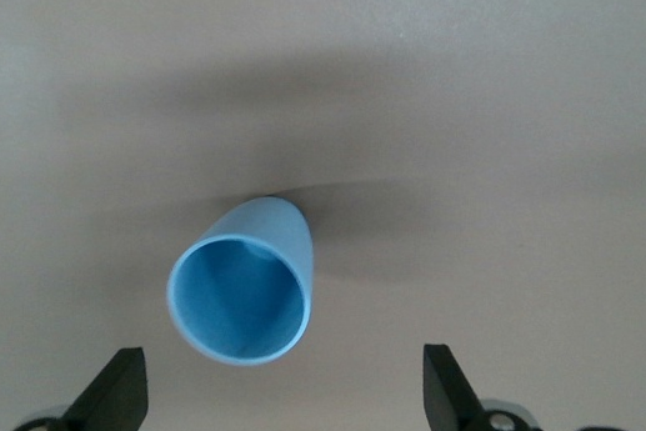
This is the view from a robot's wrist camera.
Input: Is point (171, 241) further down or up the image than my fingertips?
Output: In the image, point (171, 241) appears further up.
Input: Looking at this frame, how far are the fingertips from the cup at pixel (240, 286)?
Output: Estimated at 17.5 cm.
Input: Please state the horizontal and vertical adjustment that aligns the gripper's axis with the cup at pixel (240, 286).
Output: Shift 4.0 cm left and 3.4 cm down.
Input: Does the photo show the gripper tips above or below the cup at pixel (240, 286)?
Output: In the photo, the gripper tips are below the cup at pixel (240, 286).
